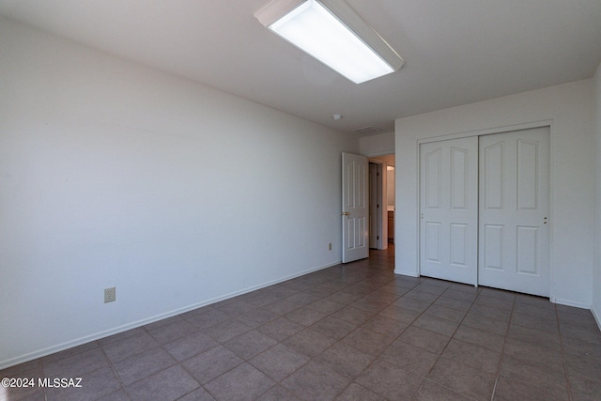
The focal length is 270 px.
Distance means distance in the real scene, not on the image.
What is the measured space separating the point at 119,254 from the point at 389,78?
3.14 metres

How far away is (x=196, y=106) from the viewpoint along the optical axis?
2.92 meters

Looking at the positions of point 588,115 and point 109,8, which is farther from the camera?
point 588,115

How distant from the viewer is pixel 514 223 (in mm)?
3336

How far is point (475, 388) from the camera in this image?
1671 mm

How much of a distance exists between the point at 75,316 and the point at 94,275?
338 mm

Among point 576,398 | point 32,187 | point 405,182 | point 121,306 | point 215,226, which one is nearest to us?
point 576,398

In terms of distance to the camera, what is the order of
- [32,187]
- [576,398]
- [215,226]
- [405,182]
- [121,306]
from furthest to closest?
[405,182] → [215,226] → [121,306] → [32,187] → [576,398]

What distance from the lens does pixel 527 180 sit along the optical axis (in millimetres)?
3232

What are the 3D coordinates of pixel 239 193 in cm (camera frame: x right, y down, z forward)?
(-76, -8, 332)

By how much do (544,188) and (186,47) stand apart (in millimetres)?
4096

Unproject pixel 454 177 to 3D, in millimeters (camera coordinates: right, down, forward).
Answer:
(2170, -330, 3740)

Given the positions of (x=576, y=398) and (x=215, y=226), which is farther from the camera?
(x=215, y=226)

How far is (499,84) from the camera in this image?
2918mm

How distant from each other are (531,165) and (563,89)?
0.86m

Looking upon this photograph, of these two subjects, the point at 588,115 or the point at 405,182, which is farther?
the point at 405,182

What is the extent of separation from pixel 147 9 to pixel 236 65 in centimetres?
84

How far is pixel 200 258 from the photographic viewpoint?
2951mm

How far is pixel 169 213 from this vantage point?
272cm

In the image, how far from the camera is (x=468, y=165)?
3625 millimetres

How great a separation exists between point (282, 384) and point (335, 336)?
2.37 feet

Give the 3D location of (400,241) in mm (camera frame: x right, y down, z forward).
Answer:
(1573, 650, 4188)

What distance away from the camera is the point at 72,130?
2178 mm
